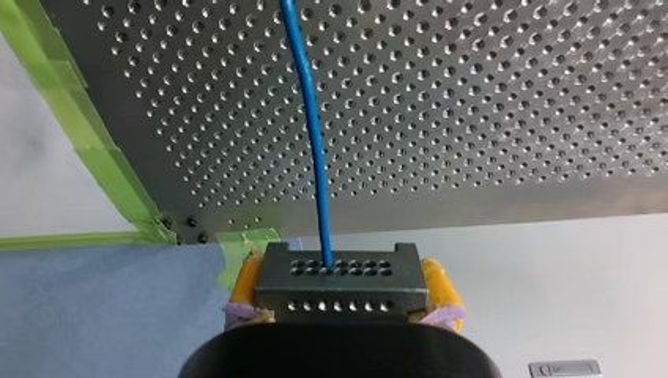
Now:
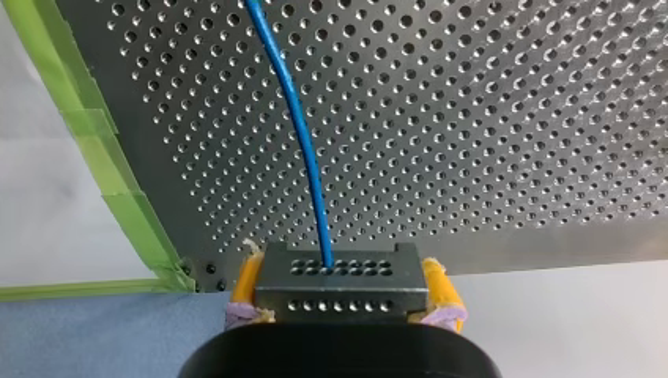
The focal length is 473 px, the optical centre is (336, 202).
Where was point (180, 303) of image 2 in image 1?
[161, 253]
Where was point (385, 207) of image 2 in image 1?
[366, 164]
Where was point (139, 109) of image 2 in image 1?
[108, 62]
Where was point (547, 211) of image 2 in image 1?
[527, 169]
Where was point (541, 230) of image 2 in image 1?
[520, 187]
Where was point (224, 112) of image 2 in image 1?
[199, 66]
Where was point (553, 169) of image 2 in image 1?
[536, 128]
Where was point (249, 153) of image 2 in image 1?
[227, 109]
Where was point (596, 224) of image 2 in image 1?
[574, 181]
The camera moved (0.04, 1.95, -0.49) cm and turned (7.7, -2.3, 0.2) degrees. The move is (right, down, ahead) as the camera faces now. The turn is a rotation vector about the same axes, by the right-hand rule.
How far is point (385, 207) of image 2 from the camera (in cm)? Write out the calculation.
Match in image 1: (366, 164)
Lens distortion: small
With the camera's turn undone = (366, 164) rotated by (-7.7, 2.3, -0.2) degrees = (385, 228)
Parallax in y = 228 - 207 = 21 px
Pixels from centre = 228 - 202 = 26 px
Depth = (focal length * move down - pixels from centre * move ahead) / parallax = (473 * 1.95 - 26 * (-0.49)) / 21 = (922.35 - (-12.74)) / 21 = 935.09 / 21 = 44.5 cm
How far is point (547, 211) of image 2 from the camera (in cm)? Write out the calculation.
Match in image 1: (527, 169)
Lens distortion: small
With the camera's turn undone = (527, 169) rotated by (-7.7, 2.3, -0.2) degrees = (549, 232)
Parallax in y = 232 - 211 = 21 px
Pixels from centre = 232 - 202 = 30 px
Depth = (focal length * move down - pixels from centre * move ahead) / parallax = (473 * 1.95 - 30 * (-0.49)) / 21 = (922.35 - (-14.7)) / 21 = 937.05 / 21 = 44.6 cm
